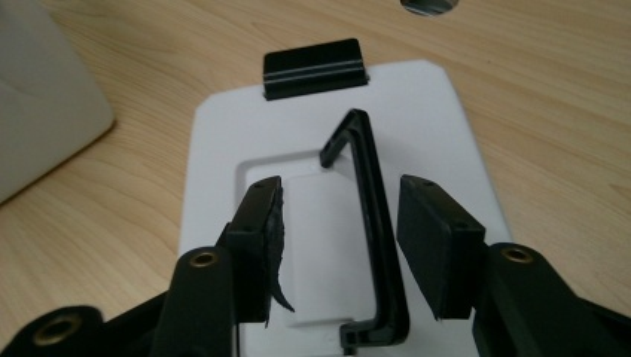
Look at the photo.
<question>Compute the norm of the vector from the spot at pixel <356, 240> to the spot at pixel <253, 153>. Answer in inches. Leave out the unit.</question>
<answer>3.2</answer>
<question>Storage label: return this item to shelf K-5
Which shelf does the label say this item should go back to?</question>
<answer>Shelf K-5</answer>
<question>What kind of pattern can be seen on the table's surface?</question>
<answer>Wood grain</answer>
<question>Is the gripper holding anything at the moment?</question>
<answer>No, its jaws are open on either side of the black handle without gripping it.</answer>
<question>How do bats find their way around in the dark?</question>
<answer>Many bats use echolocation, making high-pitched sounds and listening for the echoes.</answer>
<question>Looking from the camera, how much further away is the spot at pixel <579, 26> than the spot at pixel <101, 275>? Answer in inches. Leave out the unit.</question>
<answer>1.3</answer>
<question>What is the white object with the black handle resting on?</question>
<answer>A light wooden surface</answer>
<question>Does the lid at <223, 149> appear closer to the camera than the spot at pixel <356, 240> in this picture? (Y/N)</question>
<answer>N.</answer>
